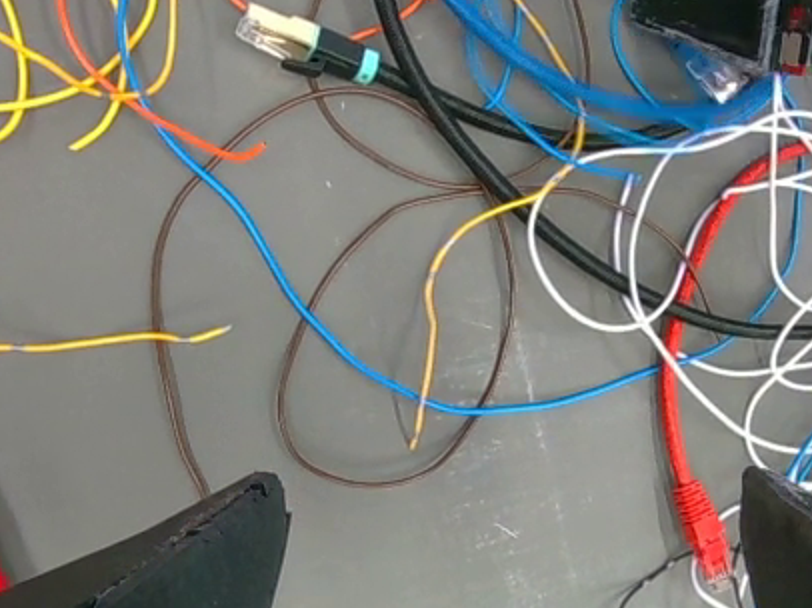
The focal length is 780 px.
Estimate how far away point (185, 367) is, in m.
0.243
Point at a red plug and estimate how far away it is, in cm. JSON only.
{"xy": [701, 523], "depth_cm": 30.1}
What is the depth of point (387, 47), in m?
0.268
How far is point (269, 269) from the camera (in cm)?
25.4
